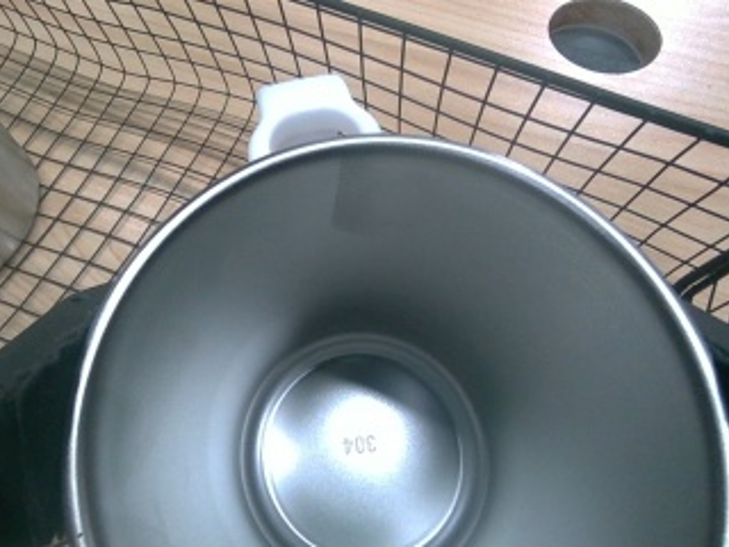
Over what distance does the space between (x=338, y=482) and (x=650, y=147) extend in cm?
19.4

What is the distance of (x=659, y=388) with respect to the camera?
67mm

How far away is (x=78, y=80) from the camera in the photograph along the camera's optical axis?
22.4 cm

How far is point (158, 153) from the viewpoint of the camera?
20.6 centimetres

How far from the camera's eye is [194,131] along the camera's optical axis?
213mm

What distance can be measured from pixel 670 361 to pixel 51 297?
0.195m

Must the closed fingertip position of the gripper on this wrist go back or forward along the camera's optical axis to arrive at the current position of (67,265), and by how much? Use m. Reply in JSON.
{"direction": "forward", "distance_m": 0.071}

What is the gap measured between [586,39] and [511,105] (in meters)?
0.068

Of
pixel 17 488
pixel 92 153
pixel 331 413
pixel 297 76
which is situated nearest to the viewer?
pixel 17 488

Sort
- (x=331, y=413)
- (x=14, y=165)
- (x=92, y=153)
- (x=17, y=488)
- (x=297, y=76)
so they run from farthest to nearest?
1. (x=297, y=76)
2. (x=92, y=153)
3. (x=14, y=165)
4. (x=331, y=413)
5. (x=17, y=488)

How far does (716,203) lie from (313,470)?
0.193 meters

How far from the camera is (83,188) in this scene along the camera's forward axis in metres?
0.198

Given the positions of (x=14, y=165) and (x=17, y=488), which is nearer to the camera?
(x=17, y=488)

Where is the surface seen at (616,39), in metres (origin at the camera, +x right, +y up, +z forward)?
(0.124, 0.115, 0.255)

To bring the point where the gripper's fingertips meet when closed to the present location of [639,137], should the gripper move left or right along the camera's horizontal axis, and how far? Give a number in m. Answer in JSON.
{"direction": "right", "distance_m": 0.115}

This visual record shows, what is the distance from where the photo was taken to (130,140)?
209mm

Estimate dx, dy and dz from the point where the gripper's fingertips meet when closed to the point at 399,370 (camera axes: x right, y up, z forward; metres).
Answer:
(0.008, -0.013, -0.013)

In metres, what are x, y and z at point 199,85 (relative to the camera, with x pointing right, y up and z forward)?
(-0.077, 0.087, 0.223)

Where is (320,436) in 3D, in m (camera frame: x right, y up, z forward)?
(-0.009, -0.032, 0.097)

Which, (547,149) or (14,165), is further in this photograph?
(547,149)

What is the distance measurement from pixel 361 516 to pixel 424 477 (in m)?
0.014

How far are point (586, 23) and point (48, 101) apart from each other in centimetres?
26.4

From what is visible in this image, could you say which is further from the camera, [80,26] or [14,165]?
[80,26]

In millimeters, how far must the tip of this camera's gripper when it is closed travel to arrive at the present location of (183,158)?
133

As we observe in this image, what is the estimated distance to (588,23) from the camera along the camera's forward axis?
25.6 cm

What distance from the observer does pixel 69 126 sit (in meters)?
0.212

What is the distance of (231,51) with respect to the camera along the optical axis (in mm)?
232
